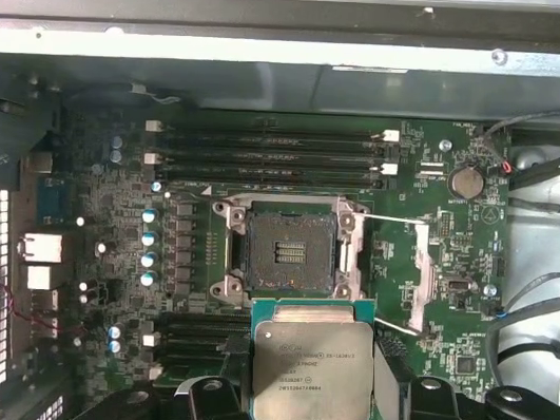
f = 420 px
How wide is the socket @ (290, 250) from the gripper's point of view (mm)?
Probably around 58 millimeters.
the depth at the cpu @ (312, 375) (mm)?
Its depth is about 145 millimeters.
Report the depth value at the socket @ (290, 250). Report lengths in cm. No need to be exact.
28 centimeters or so.
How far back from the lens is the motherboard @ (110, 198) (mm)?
It's roughly 277 millimeters from the lens.
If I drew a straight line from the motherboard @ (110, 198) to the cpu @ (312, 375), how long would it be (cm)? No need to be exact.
Looks like 19 centimeters.
